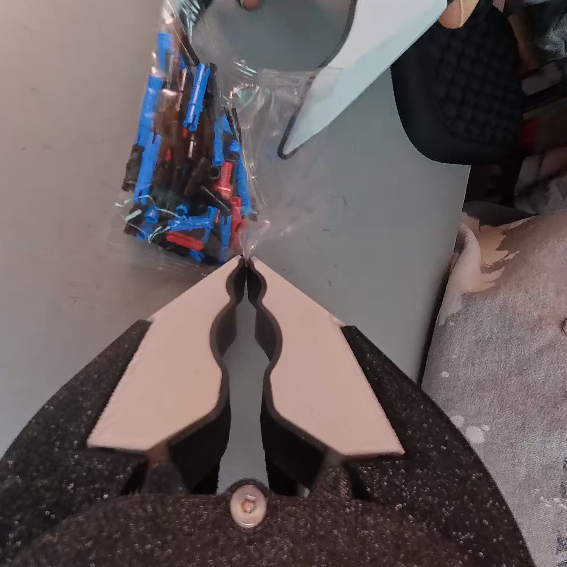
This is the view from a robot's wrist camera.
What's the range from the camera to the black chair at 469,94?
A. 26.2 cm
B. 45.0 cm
A. 26.2 cm
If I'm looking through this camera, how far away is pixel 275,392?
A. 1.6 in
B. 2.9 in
B. 2.9 in
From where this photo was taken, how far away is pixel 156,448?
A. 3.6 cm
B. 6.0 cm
B. 6.0 cm
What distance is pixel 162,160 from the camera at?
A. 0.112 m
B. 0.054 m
A. 0.112 m
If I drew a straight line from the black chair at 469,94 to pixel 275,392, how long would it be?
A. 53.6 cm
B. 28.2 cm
B. 28.2 cm
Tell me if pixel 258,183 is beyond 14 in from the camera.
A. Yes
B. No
B. No
